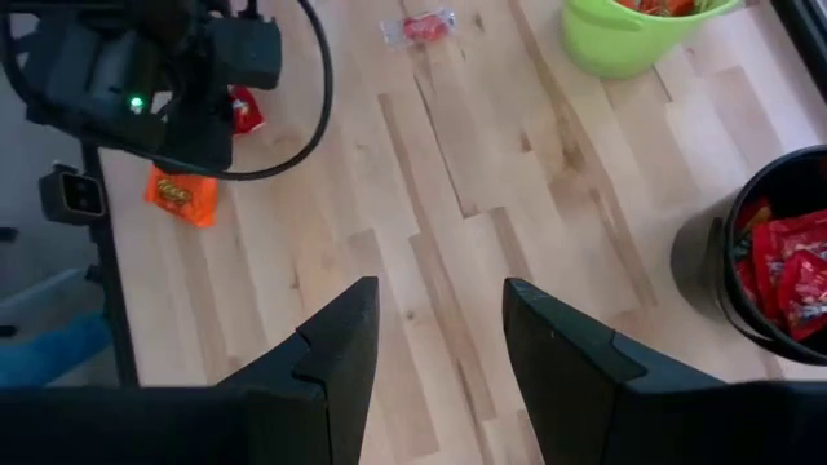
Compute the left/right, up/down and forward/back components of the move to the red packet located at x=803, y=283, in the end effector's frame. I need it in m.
right: 0.278, down: 0.089, forward: 0.179
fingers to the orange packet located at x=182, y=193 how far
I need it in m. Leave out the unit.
0.406
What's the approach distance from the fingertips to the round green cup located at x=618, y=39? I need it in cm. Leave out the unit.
28.2
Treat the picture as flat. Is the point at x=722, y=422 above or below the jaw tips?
Below.
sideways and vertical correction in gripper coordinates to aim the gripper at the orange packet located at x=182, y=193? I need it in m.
left: 0.245, down: 0.058
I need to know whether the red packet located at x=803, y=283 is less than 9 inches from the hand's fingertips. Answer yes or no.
No.
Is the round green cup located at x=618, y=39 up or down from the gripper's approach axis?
up
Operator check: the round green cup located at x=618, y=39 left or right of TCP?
right
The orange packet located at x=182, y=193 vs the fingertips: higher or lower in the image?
Higher.
